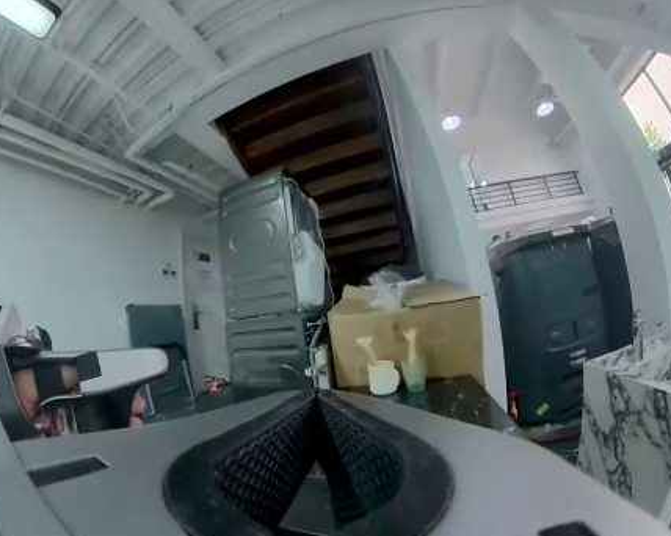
Between the spot at [303, 83] and the spot at [500, 322], the one more in the foreground is the spot at [500, 322].
The distance of the spot at [188, 270] from the spot at [420, 315] is about two hundred seventy-three centimetres.
In this photo, of the spot at [328, 86] and the spot at [420, 315], the one closer to the camera is the spot at [420, 315].
